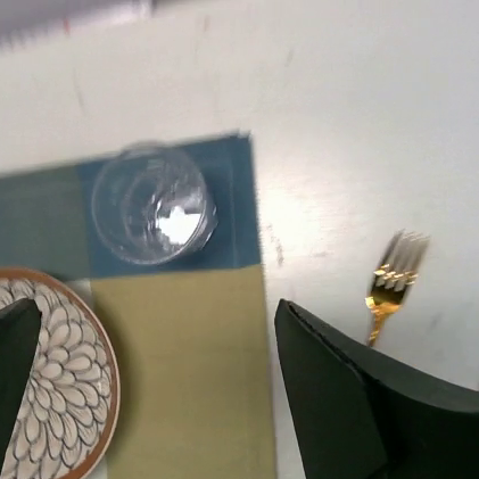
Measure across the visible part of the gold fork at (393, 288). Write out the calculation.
True size ≈ 2.7 cm
Endpoints: (373, 278), (405, 295)
Apparent size = √((405 − 373)² + (295 − 278)²) = 36 px
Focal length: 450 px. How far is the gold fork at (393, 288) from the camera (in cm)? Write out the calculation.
Depth = focal length × true size ÷ apparent size = 450 × 2.7 ÷ 36 = 33.8 cm
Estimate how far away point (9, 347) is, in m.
0.125
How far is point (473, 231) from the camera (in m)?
0.327
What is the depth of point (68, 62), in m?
0.424
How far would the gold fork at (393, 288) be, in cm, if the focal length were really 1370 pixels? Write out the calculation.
Depth = focal length × true size ÷ apparent size = 1370 × 2.7 ÷ 36 = 102.8 cm
